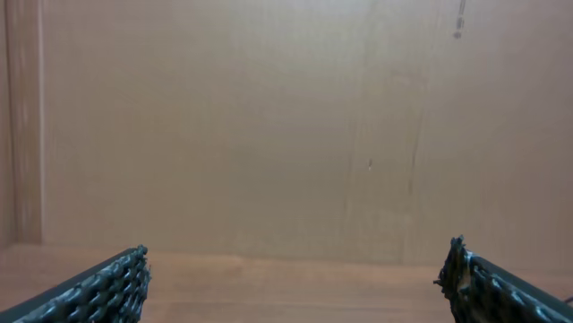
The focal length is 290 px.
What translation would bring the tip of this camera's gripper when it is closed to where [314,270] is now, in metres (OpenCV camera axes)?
(0.060, 0.200, 0.532)

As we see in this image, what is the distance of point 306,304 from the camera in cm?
51.4

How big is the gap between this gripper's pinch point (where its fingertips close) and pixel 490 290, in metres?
0.057

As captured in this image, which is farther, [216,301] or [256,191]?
[256,191]

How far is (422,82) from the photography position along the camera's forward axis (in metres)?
0.622

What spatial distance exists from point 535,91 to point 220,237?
77.0cm

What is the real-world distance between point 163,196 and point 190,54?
0.310 metres

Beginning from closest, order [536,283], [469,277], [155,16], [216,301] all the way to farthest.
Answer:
1. [469,277]
2. [216,301]
3. [155,16]
4. [536,283]

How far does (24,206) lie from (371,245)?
2.559ft

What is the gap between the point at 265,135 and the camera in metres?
0.628

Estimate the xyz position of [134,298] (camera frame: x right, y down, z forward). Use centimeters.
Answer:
(-4.5, 4.0, 8.5)

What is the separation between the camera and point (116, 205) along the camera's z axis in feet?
2.101

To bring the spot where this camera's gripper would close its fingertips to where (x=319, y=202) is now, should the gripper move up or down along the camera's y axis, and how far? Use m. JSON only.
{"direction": "down", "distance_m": 0.056}

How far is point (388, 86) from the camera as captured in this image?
621mm

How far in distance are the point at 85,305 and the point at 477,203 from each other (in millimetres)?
776

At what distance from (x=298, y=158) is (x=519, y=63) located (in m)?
0.521

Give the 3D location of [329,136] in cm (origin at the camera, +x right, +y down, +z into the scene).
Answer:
(9.2, -5.5, 63.3)

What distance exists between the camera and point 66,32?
58.5 centimetres

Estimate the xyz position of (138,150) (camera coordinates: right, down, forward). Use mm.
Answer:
(-321, -25, 624)

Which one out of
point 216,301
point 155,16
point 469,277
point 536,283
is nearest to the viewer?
point 469,277

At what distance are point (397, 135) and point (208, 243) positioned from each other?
0.487 metres

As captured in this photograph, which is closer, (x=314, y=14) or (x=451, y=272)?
(x=451, y=272)

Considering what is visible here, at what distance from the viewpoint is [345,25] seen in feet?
1.965

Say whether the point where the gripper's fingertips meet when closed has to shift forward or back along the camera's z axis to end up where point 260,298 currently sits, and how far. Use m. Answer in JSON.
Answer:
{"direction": "forward", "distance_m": 0.427}

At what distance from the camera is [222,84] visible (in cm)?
60.9

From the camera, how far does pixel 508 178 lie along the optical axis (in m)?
0.661

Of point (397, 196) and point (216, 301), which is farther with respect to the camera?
point (397, 196)
